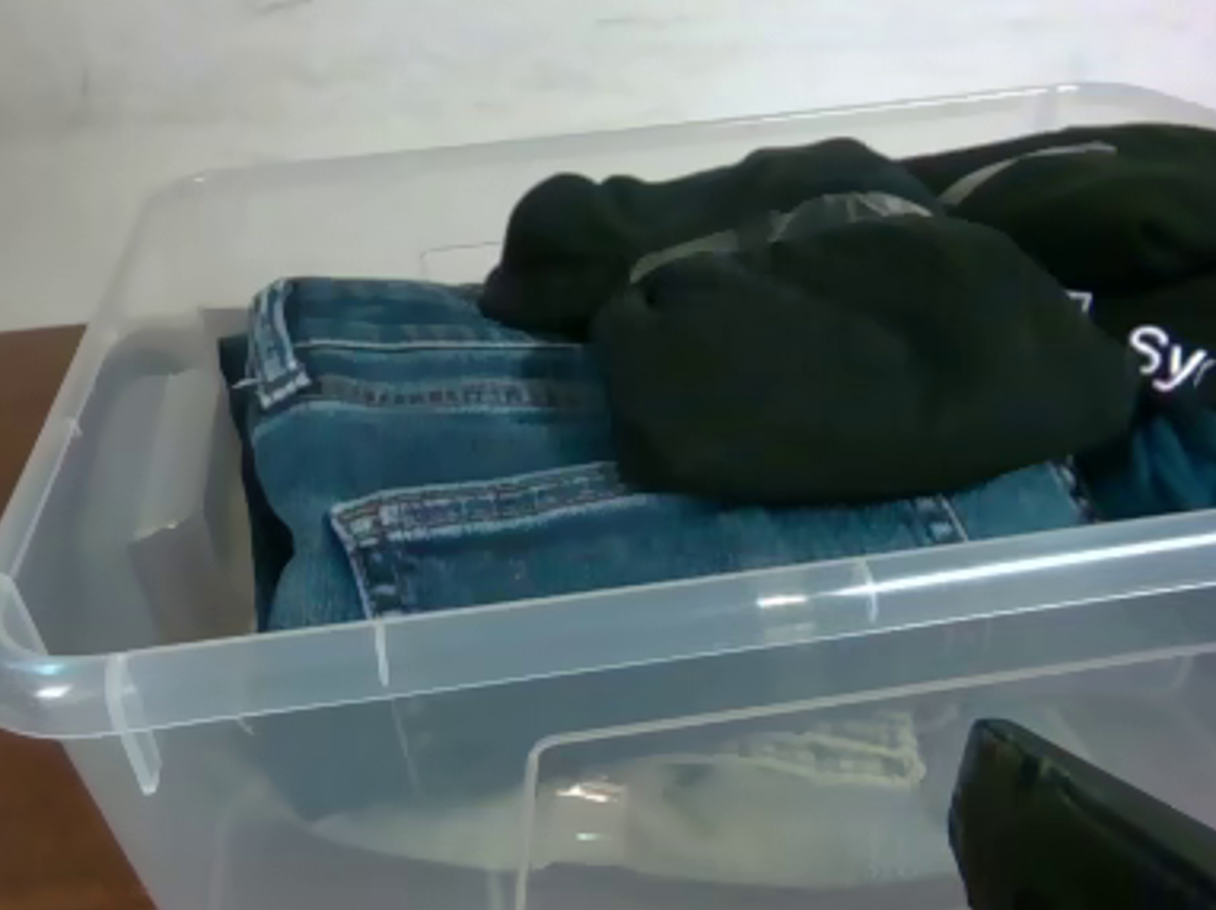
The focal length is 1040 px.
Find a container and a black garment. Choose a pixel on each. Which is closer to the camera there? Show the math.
Container: at (504, 793), depth ~ 20.8 cm
Black garment: at (851, 364), depth ~ 23.9 cm
Compare the depths: 20.8 < 23.9
Closer to the camera: container
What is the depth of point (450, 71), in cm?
56.7
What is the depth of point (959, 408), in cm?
23.5
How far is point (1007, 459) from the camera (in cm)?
24.0
